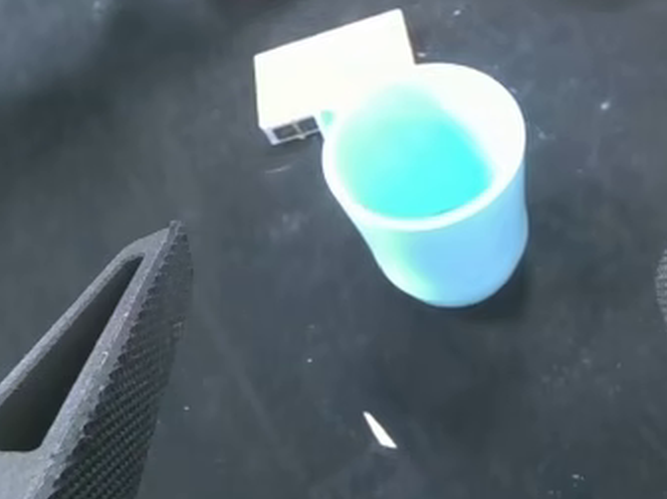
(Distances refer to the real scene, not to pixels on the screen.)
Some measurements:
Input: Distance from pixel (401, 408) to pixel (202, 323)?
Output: About 0.123 meters.
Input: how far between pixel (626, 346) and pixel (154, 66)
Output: About 0.368 meters.
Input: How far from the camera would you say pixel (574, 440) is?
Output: It's 0.268 meters away.
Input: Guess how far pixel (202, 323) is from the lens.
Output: It's about 0.358 meters away.
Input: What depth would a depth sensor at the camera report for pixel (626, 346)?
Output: The camera is 0.280 meters from pixel (626, 346).
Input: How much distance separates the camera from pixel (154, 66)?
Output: Maybe 0.476 meters.
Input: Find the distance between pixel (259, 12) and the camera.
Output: Around 0.468 meters.
